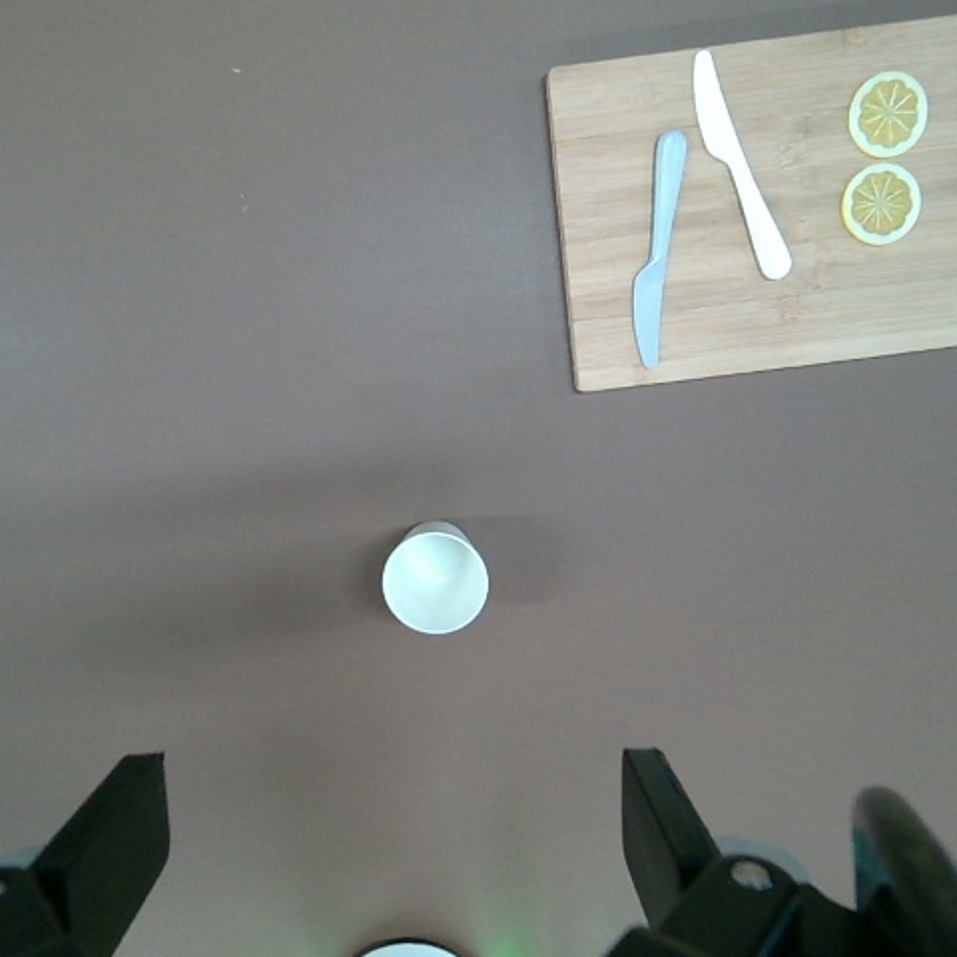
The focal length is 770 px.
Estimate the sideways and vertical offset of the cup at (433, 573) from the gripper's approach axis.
right by 6 millimetres, down by 54 millimetres
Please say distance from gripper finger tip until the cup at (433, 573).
405 millimetres
